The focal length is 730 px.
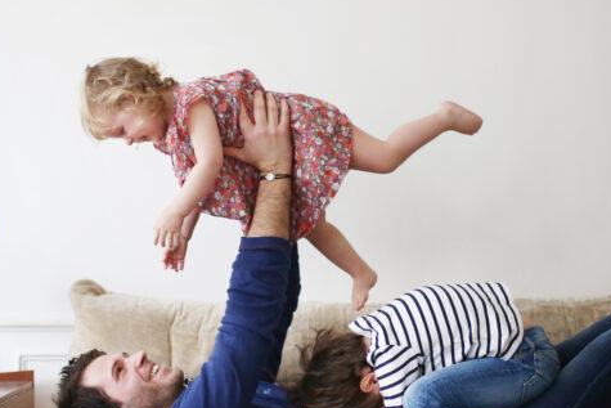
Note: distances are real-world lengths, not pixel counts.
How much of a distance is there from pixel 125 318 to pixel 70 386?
1.23 feet

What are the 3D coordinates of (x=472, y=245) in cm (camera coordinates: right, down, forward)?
(57, 14, 249)

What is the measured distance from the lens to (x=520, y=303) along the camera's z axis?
217 cm

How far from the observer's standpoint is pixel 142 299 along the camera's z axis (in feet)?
7.05

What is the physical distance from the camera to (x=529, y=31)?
2.55m

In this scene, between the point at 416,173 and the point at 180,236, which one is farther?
the point at 416,173

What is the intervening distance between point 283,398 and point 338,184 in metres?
0.51

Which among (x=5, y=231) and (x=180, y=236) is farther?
(x=5, y=231)

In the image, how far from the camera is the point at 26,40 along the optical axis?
246 centimetres

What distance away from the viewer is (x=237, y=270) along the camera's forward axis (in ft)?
4.89

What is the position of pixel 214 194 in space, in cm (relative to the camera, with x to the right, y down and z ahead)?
(-21, -2, 171)

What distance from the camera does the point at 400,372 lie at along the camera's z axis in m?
1.47

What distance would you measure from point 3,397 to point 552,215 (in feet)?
5.90

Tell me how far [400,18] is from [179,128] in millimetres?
1179

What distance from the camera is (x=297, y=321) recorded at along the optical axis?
206cm

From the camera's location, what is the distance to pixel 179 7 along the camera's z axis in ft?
8.18

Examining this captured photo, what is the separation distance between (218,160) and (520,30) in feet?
4.73

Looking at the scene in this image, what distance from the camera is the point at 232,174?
1.71m

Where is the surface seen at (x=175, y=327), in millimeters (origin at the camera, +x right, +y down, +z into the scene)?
(-365, 347, 2069)

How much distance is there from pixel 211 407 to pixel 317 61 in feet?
4.66
